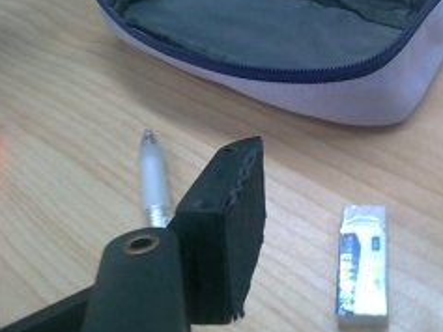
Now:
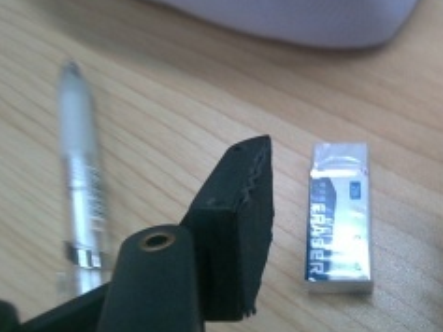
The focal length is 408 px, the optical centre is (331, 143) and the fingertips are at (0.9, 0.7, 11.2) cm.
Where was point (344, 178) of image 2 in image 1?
[367, 233]
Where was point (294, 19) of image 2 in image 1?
[329, 104]
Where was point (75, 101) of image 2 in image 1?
[152, 163]
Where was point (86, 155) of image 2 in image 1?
[162, 208]
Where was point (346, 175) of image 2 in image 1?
[369, 231]
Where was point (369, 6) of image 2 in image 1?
[388, 94]
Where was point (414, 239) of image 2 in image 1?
[422, 285]
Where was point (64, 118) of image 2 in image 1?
[144, 177]
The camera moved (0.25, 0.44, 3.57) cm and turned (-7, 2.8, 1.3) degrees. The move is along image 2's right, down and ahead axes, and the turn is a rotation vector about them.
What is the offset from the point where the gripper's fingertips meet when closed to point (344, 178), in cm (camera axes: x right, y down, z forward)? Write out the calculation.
In image 1: (367, 233)
Lens distortion: small
With the camera's turn undone = (367, 233) rotated by (7, -2.8, -1.3) degrees = (348, 181)
Shift in x = 348 - 344 = 4 px, too small to triangulate
Depth by eye ~ 11.9 cm
Right of the camera = (x - centre x) * depth / focal length = (344 - 331) * 11.9 / 408 = 0.4 cm
Down from the camera = (y - centre y) * depth / focal length = (178 - 143) * 11.9 / 408 = 1.0 cm
From the fingertips = (right, down, depth) - fingertips = (0.4, 1.0, 11.9) - (0.9, 0.7, 11.2) = (-0.5, 0.3, 0.7) cm
Between the fingers? maybe
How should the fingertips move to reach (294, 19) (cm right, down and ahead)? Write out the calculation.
In image 1: (329, 104)
Lens distortion: small
With the camera's turn undone = (329, 104) rotated by (7, -2.8, -1.3) degrees = (307, 53)
Shift in y = 53 - 19 = 34 px
Pixels from centre = 53 - 143 = -90 px
Depth = (focal length * move down - pixels from centre * move ahead) / shift = (408 * 0.44 - (-90) * 3.57) / 34 = (179.52 - (-321.3)) / 34 = 500.82 / 34 = 14.7 cm
Right of the camera = (x - centre x) * depth / focal length = (294 - 331) * 14.7 / 408 = -1.3 cm
Down from the camera = (y - centre y) * depth / focal length = (19 - 143) * 14.7 / 408 = -4.5 cm
From the fingertips = (right, down, depth) - fingertips = (-1.3, -4.5, 14.7) - (0.9, 0.7, 11.2) = (-2.2, -5.2, 3.5) cm
Between the fingers? no
